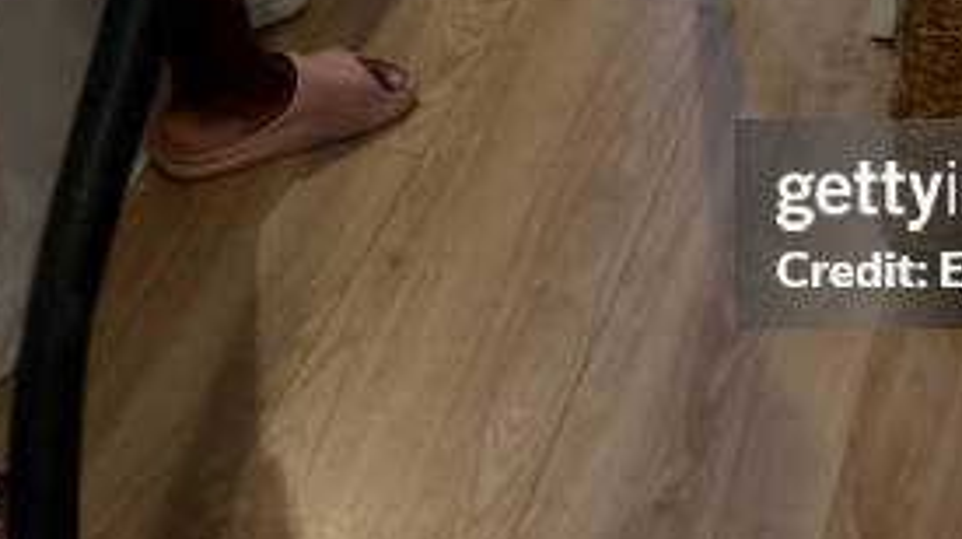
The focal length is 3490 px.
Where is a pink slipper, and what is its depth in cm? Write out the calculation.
Location: (306, 120)
Endpoints: (162, 169), (407, 75)
Apparent span = √((407 − 162)² + (169 − 75)²) = 262 px
Actual span ≈ 27.9 cm
Distance from the camera = focal length × actual span ÷ apparent span = 3490 × 27.9 ÷ 262 = 371.6 cm
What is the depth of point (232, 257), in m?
3.57
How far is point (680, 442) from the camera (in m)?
3.35
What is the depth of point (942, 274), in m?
3.55
